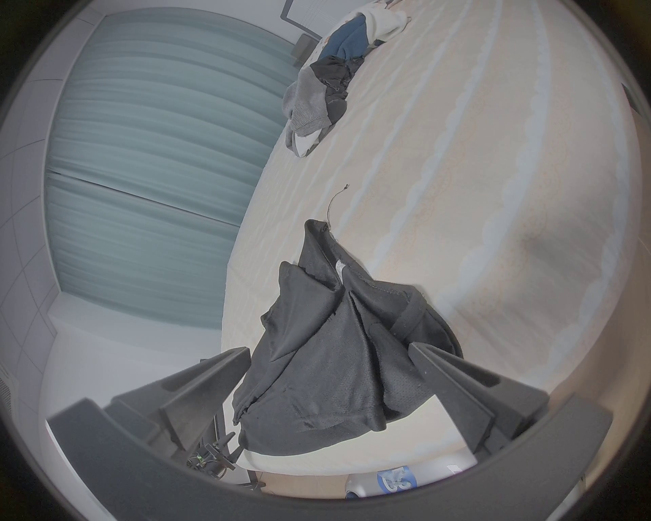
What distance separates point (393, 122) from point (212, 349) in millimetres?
2792

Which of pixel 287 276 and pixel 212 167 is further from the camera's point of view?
pixel 212 167

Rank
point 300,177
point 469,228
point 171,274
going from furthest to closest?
point 171,274, point 300,177, point 469,228

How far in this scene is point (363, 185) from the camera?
0.206 m

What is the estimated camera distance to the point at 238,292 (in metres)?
0.690

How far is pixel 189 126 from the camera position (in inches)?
37.65

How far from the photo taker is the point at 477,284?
89mm

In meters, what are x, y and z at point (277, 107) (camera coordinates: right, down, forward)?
(-0.401, -1.277, 1.154)

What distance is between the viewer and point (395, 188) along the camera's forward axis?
0.537 feet

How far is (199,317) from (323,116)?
2659 mm

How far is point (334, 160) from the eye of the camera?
27.9 cm

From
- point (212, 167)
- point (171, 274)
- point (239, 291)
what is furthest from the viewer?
point (171, 274)

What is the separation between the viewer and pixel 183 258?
1.548 metres

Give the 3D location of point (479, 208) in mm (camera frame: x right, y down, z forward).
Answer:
(107, -36, 96)

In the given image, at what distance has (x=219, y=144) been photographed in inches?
45.09

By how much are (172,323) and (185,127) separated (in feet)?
7.572

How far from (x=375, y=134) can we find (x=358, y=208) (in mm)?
116

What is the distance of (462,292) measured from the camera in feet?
0.316

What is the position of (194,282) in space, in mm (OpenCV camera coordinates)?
(-1513, 254, 1749)

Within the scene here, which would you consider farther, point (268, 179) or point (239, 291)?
point (268, 179)

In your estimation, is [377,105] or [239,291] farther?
[239,291]

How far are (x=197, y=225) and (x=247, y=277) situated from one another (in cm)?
130.9

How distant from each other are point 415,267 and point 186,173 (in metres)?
1.765
